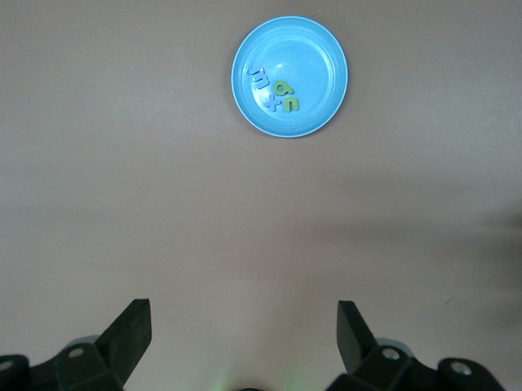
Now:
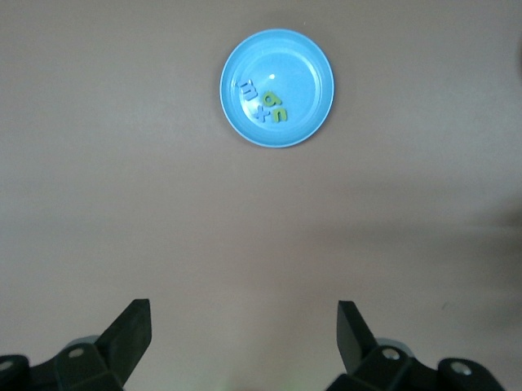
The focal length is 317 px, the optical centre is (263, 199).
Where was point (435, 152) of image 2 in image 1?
[446, 147]
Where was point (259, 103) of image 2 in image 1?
[271, 92]
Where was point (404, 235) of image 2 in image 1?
[412, 229]
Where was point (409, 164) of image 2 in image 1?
[420, 158]
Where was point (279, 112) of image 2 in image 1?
[290, 102]
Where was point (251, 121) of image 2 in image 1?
[262, 110]
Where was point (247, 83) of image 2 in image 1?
[259, 71]
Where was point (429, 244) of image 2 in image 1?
[436, 239]
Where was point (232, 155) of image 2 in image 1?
[241, 144]
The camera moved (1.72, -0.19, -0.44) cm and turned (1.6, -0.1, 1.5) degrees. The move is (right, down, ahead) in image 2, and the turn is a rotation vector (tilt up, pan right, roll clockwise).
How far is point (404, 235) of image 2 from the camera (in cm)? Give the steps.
Match in image 1: (412, 229)
Lens distortion: small
With the camera's turn undone = (412, 229) rotated by (-1.6, 0.1, -1.5) degrees = (414, 234)
Shift in x = 414 - 404 = 10 px
Pixels from centre = 414 - 263 = 151 px
Depth = (focal length × move right - pixels from centre × move ahead) / shift = (317 × 1.72 - 151 × (-0.44)) / 10 = (545.24 - (-66.44)) / 10 = 611.68 / 10 = 61.2 cm
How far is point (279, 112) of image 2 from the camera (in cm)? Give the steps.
Match in image 1: (290, 102)
Lens distortion: small
With the camera's turn undone = (290, 102) rotated by (-1.6, 0.1, -1.5) degrees = (288, 111)
Shift in x = 288 - 279 = 9 px, too small to triangulate
Depth ≈ 57.7 cm
